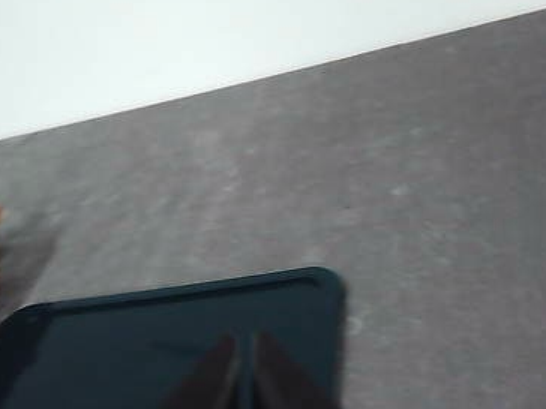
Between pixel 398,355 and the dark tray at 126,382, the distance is 17 centimetres.
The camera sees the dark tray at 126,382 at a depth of 43 centimetres.
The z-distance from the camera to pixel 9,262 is 61 centimetres.
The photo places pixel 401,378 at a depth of 37 centimetres.
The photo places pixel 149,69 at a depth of 79 centimetres.
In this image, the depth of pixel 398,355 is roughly 39 centimetres.
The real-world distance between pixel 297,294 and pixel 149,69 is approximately 44 centimetres.
